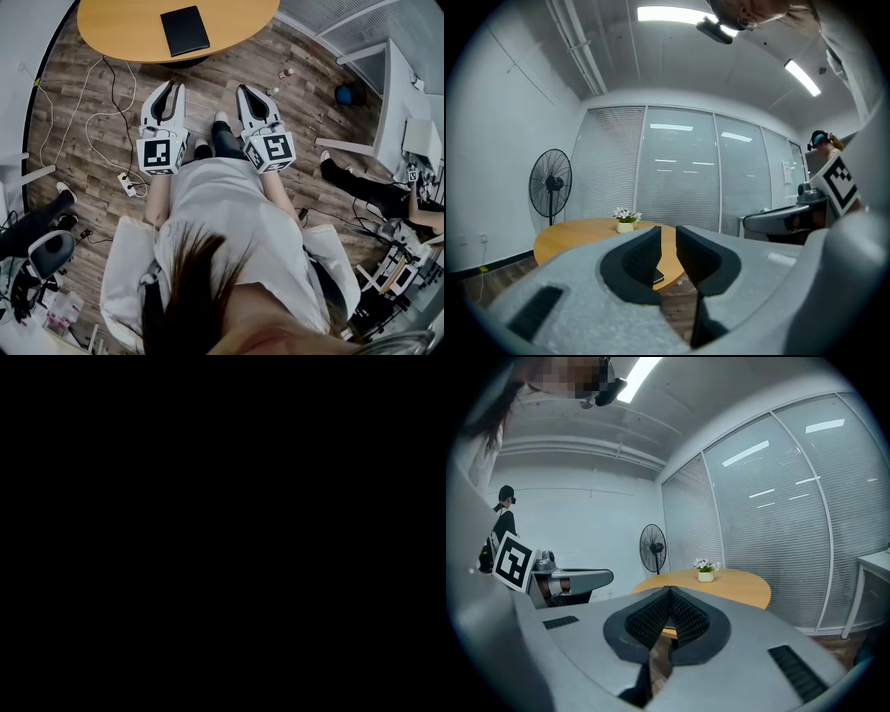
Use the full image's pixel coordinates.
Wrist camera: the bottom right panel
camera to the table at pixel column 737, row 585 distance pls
Around 59 centimeters.
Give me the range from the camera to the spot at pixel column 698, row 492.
142 centimeters or so.
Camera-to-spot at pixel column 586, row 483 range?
I'd say 146 centimeters.
